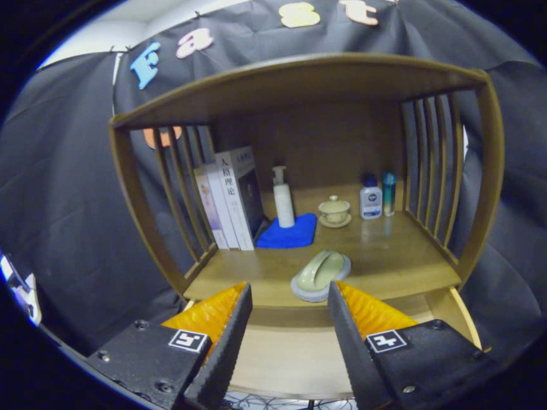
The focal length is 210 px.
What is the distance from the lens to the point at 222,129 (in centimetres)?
55.3

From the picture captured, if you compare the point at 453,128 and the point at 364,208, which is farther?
the point at 364,208

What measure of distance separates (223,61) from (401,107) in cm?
82.1

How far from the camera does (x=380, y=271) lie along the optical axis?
332mm

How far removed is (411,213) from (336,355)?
467 millimetres

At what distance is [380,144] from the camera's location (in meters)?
0.486

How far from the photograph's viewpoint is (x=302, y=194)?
59.4 cm

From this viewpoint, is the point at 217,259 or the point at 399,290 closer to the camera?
the point at 399,290

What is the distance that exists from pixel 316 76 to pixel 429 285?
0.436m

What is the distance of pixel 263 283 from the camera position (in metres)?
0.372

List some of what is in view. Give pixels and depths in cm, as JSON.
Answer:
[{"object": "blue cloth", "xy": [287, 233], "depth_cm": 51.9}, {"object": "pump bottle", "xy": [282, 198], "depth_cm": 55.6}, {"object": "lidded cup", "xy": [334, 211], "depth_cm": 51.1}, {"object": "pulled-out drawer", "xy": [289, 354], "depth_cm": 29.4}]

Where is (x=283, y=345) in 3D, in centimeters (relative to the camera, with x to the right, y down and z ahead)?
(1.1, 32.9, 32.0)

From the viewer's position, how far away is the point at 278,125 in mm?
524

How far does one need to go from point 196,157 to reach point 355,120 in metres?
0.430

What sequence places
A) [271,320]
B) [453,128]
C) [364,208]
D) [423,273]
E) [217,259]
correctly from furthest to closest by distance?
[364,208] → [217,259] → [271,320] → [423,273] → [453,128]

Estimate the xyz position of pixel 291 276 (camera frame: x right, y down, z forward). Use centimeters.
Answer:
(3.3, 16.1, 37.7)

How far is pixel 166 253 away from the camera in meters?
0.333

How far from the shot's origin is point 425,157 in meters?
0.366
